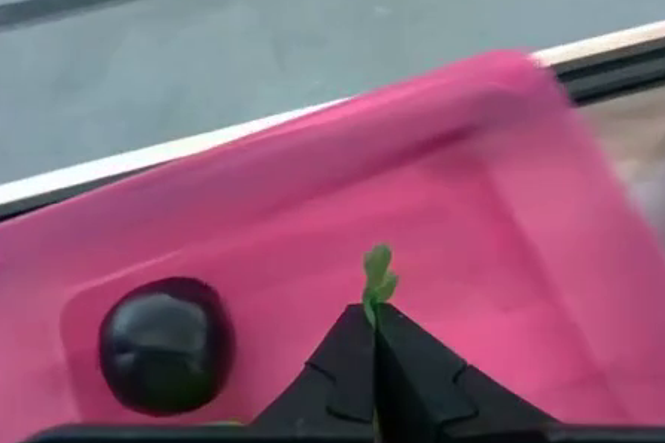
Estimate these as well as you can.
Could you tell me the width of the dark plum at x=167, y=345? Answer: 49 millimetres
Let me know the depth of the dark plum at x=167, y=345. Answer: 177 millimetres
